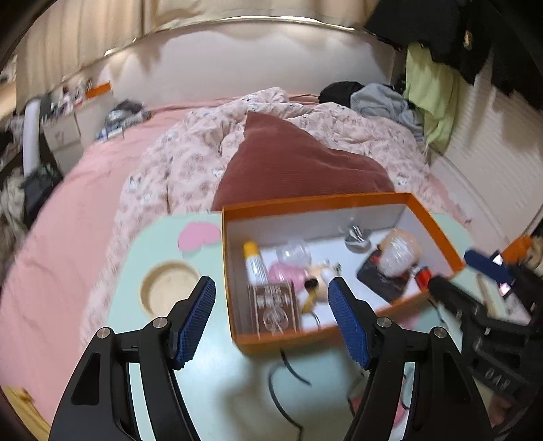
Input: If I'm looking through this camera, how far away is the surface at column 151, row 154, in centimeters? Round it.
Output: 65 cm
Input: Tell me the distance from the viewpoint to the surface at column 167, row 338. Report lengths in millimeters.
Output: 65 mm
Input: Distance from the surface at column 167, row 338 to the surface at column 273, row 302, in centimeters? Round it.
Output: 11 cm
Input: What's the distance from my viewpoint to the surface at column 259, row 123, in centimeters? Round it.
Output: 40 cm
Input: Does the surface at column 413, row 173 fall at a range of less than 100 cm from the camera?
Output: Yes
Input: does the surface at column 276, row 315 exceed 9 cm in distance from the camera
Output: Yes
